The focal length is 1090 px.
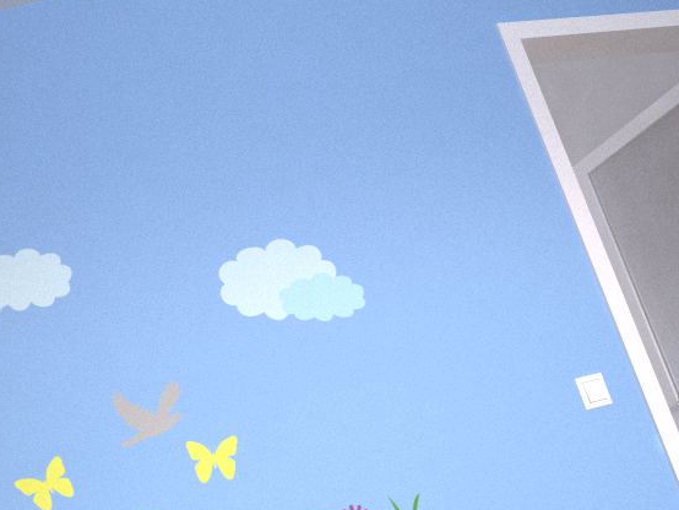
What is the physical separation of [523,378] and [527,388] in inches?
1.0

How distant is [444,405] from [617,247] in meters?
1.81

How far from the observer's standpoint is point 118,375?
2.26 m

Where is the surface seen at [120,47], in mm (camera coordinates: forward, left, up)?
(2570, 520, 494)

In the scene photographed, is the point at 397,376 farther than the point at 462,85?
No

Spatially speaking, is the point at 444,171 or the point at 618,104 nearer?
the point at 444,171

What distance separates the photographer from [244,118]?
261cm

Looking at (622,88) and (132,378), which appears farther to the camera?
(622,88)

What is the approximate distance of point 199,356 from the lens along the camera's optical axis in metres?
2.34

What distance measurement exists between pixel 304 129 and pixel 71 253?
0.67m

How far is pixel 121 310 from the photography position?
231cm

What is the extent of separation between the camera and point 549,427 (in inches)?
101

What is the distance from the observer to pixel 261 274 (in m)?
2.47

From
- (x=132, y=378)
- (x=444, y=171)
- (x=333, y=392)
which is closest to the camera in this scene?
(x=132, y=378)

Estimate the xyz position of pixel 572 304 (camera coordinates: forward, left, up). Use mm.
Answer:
(2739, -585, -125)

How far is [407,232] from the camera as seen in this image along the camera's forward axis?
2650mm

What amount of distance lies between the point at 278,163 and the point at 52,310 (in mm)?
661

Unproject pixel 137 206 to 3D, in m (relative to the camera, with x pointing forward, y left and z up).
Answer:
(2.42, 0.45, 0.11)

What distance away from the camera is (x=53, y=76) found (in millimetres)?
2476

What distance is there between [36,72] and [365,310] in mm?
933

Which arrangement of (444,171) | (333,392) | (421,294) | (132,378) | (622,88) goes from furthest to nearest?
1. (622,88)
2. (444,171)
3. (421,294)
4. (333,392)
5. (132,378)

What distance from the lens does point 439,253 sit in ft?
8.72

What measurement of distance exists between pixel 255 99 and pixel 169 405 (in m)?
0.80
